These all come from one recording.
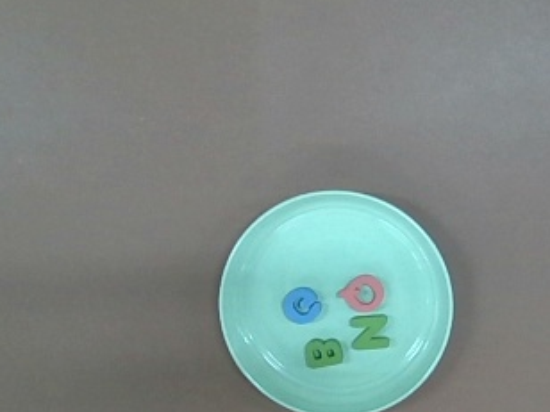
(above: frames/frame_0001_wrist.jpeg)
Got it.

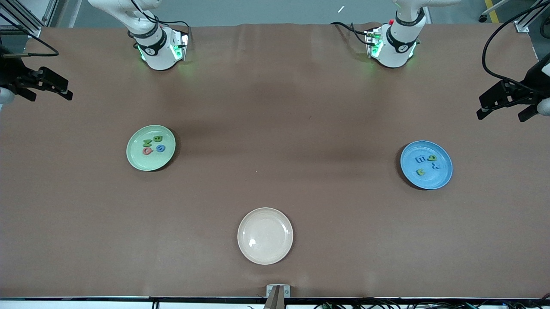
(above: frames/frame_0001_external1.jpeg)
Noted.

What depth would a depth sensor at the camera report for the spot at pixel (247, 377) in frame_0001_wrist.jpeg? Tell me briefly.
The camera is 23.5 in from the spot at pixel (247, 377) in frame_0001_wrist.jpeg.
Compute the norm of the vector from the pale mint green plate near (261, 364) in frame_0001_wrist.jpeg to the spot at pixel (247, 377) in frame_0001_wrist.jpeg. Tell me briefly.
0.7 in
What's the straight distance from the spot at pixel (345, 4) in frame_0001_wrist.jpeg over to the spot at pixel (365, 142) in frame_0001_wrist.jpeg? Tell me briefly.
Roughly 4.4 in in a straight line.
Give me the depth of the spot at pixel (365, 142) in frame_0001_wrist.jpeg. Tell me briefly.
Estimated at 23.2 in.
